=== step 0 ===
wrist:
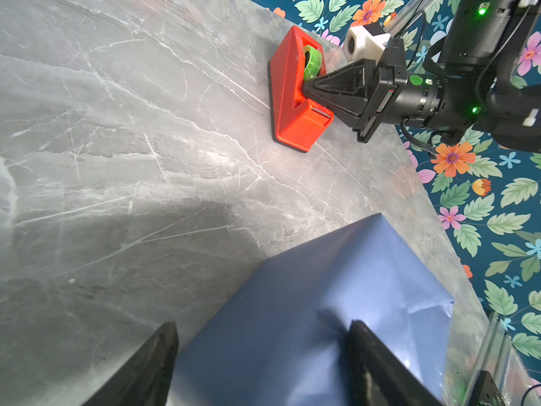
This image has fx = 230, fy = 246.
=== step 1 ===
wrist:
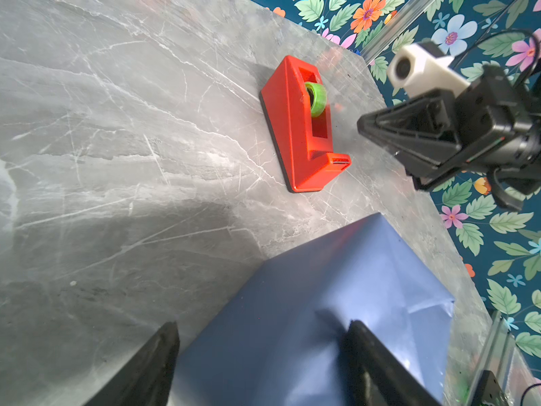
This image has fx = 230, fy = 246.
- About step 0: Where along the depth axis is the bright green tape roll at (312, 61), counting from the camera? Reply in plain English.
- The camera is 311 mm from the bright green tape roll at (312, 61).
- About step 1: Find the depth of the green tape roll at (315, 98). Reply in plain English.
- I'd estimate 280 mm.
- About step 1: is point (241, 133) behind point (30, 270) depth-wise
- yes
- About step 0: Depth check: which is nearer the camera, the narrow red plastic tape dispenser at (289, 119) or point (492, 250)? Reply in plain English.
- The closer one is the narrow red plastic tape dispenser at (289, 119).
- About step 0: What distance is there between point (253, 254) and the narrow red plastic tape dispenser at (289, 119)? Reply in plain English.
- My estimate is 172 mm.
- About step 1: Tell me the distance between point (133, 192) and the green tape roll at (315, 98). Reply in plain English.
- That's roughly 224 mm.
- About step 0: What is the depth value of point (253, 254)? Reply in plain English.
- The camera is 236 mm from point (253, 254).
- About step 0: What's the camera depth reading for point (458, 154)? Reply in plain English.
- Depth: 593 mm.
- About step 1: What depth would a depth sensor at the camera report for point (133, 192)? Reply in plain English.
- Point (133, 192) sits about 191 mm away.
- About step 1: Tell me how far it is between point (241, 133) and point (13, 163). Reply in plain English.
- About 204 mm apart.
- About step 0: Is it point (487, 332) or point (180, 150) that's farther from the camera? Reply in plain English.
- Point (487, 332) is farther.
